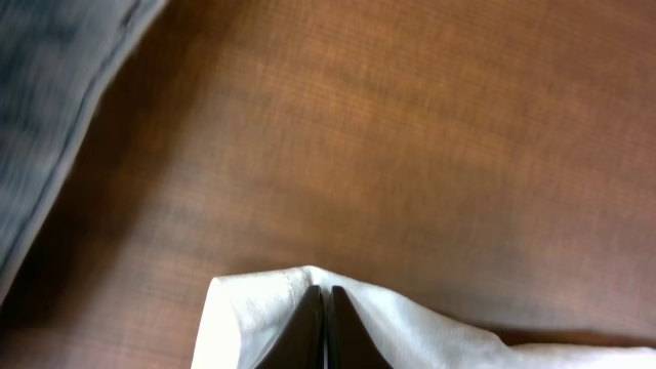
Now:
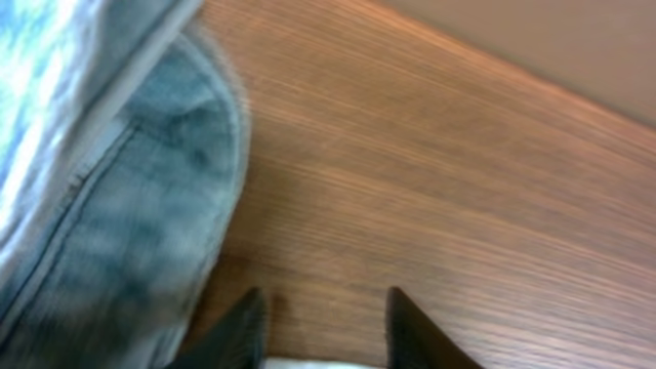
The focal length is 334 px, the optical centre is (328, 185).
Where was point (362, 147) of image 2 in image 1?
out of view
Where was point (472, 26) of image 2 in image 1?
out of view
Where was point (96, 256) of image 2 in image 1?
out of view
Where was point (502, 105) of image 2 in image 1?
out of view
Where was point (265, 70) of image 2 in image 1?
out of view
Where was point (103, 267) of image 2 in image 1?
out of view
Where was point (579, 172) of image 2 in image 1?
out of view
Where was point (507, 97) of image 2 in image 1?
out of view
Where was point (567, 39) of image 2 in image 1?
out of view
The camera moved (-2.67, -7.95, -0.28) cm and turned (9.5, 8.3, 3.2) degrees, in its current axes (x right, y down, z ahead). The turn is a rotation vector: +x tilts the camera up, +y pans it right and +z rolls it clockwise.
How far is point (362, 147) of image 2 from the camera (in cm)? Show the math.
Same point in image 1: out of view, so can't triangulate
Depth by eye ≈ 14.8 cm
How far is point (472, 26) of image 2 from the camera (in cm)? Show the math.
Same point in image 1: out of view, so can't triangulate
Depth by eye ≈ 18.3 cm
